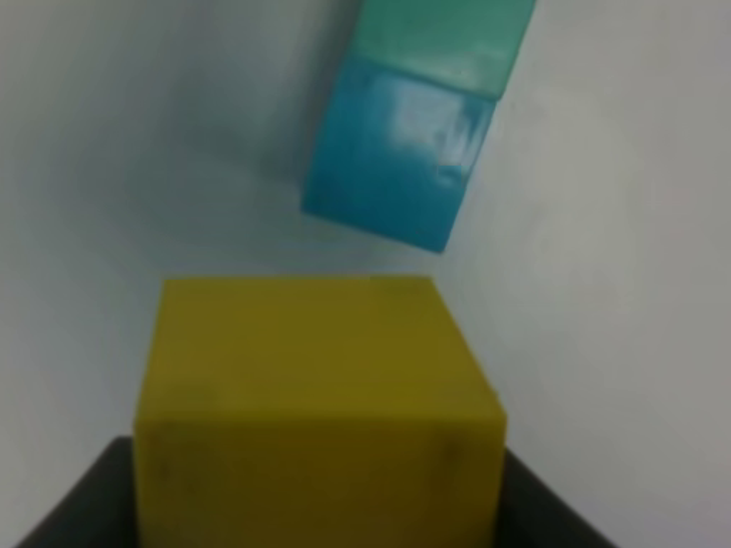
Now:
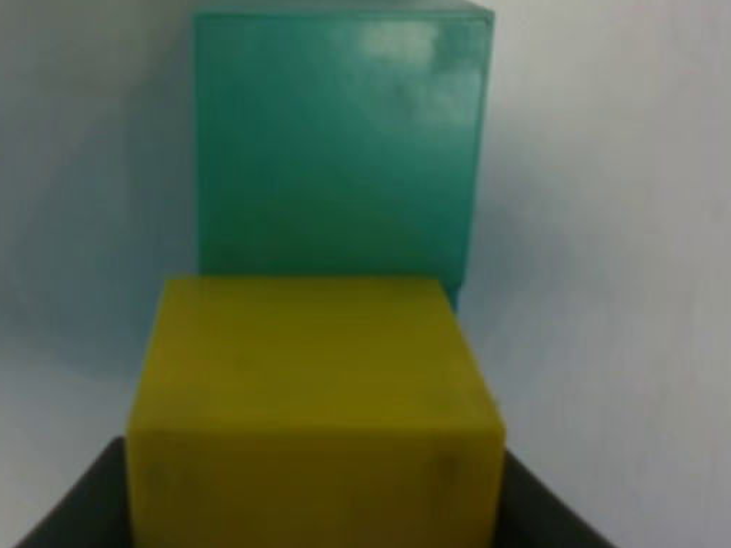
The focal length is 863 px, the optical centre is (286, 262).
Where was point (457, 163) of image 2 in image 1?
[521, 19]
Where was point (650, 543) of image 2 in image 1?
[584, 391]
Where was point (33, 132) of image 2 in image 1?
out of view
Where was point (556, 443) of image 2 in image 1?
[533, 290]
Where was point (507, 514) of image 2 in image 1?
on the gripper
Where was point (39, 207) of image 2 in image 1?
[241, 29]
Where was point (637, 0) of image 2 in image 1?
out of view
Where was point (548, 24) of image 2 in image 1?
out of view
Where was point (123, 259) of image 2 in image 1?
[282, 78]
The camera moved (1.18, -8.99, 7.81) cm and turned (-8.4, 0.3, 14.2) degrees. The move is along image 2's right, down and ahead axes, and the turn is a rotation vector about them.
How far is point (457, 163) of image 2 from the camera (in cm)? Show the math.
Match in image 1: (521, 19)
Lens distortion: small
Corrected for the turn = (521, 19) rotated by (8.4, -0.3, -14.2) degrees = (443, -177)
Parallax in y = -177 - 163 = -340 px
Pixels from centre = -177 - 262 = -439 px
Depth = (focal length * move down - pixels from centre * move ahead) / parallax = (863 * (-8.99) - (-439) * 7.81) / (-340) = (-7758.37 - (-3428.59)) / (-340) = -4329.78 / (-340) = 12.7 cm
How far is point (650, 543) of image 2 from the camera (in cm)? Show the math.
Match in image 1: (584, 391)
Lens distortion: small
Corrected for the turn = (584, 391) rotated by (8.4, -0.3, -14.2) degrees = (584, 189)
Parallax in y = 189 - 543 = -354 px
Pixels from centre = 189 - 262 = -73 px
Depth = (focal length * move down - pixels from centre * move ahead) / parallax = (863 * (-8.99) - (-73) * 7.81) / (-354) = (-7758.37 - (-570.13)) / (-354) = -7188.24 / (-354) = 20.3 cm
